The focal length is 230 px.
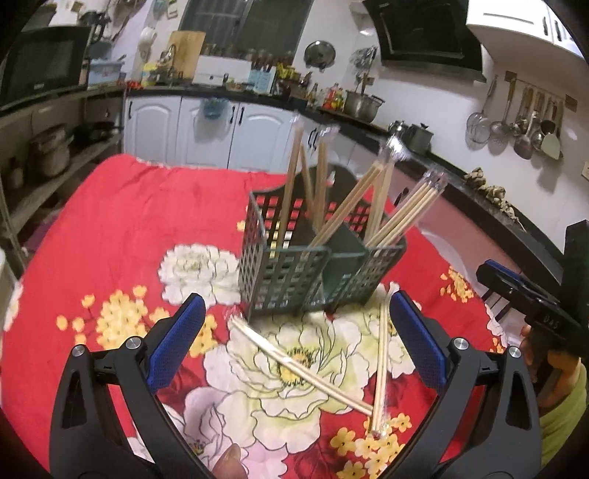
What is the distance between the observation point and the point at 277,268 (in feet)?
0.64

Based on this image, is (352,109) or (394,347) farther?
(352,109)

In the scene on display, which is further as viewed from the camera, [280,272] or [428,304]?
[428,304]

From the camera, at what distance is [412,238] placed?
487 millimetres

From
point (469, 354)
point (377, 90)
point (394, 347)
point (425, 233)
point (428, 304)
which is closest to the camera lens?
point (469, 354)

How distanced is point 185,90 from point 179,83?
485 mm

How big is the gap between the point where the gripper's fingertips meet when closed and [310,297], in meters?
0.12

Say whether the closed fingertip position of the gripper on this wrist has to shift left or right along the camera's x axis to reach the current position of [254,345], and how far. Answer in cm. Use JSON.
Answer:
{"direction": "left", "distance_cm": 4.0}

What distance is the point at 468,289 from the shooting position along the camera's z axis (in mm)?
376

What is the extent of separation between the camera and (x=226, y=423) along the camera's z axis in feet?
0.43

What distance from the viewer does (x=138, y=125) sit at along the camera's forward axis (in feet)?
3.81

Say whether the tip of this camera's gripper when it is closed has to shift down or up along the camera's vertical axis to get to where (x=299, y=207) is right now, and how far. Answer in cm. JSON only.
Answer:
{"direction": "up", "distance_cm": 6.5}

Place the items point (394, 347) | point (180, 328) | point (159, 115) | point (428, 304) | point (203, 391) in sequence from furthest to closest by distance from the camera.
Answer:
point (159, 115) > point (428, 304) > point (394, 347) > point (203, 391) > point (180, 328)

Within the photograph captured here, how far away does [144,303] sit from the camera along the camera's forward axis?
0.20 metres

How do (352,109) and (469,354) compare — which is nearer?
(469,354)

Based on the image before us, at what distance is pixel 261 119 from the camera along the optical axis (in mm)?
1440

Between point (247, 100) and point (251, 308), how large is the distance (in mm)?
1505

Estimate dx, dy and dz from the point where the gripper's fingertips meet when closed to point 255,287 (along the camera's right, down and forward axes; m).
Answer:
(-0.036, 0.014, 0.073)

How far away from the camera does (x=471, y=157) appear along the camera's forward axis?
0.82 m

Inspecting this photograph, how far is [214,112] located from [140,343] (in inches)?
60.23

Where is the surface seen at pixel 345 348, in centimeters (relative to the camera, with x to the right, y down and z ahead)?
(5.8, 12.8, 22.8)

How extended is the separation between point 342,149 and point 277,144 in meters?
0.76

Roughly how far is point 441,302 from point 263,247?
0.35m

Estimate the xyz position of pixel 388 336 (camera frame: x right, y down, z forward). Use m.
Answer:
(0.123, 0.133, 0.258)

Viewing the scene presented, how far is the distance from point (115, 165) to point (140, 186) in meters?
0.12

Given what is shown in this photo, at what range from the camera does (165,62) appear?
1.10 metres

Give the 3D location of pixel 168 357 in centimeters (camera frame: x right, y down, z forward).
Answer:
(-4.7, 4.6, 6.6)
